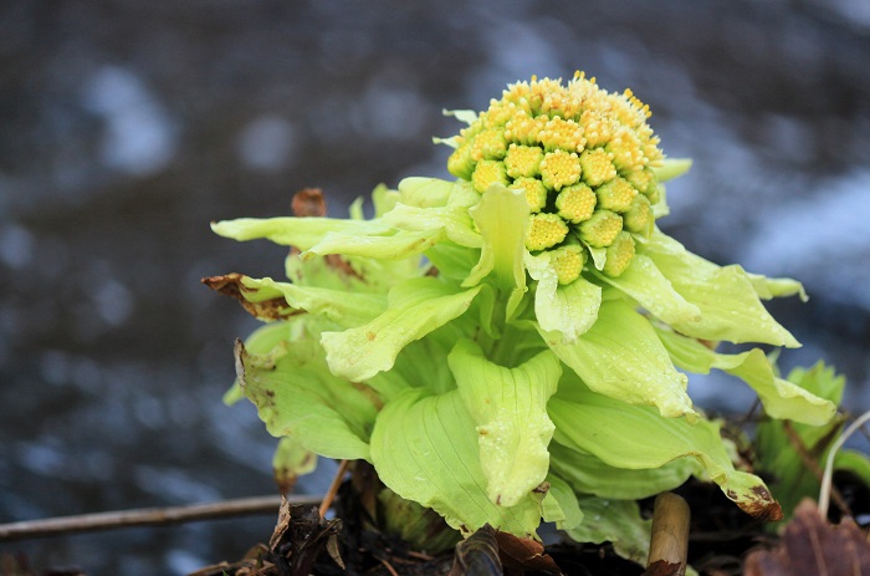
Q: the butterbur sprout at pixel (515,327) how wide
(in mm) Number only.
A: 129
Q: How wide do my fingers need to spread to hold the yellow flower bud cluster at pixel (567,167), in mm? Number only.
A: 44
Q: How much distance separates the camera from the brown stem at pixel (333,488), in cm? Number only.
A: 33.9
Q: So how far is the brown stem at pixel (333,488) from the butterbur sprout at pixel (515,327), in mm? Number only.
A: 59
